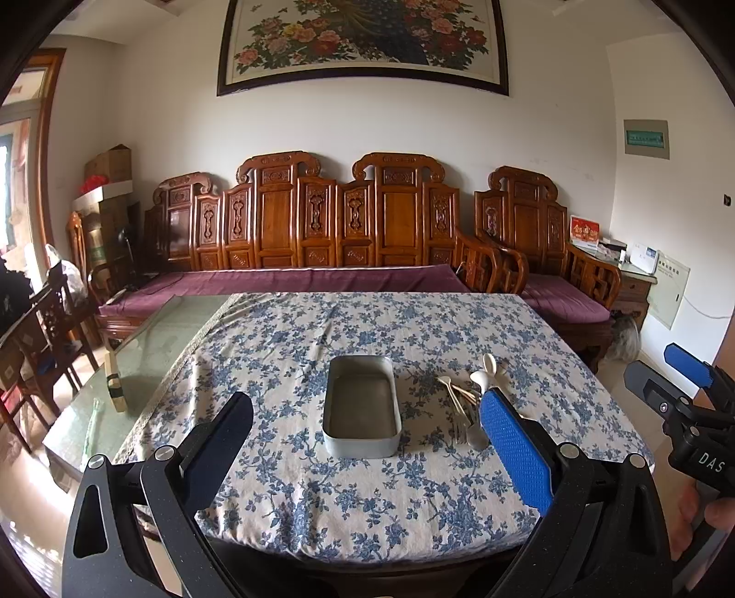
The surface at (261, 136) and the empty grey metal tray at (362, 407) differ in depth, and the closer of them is the empty grey metal tray at (362, 407).
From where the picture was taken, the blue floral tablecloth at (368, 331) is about 0.8 m away.
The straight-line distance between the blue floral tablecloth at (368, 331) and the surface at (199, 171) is 1.6 m.
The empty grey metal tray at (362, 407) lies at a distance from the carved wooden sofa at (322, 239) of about 1.2 m.
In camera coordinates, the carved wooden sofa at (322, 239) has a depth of 1.6 m.
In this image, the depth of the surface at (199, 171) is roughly 1.4 m.
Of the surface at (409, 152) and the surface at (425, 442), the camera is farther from the surface at (409, 152).
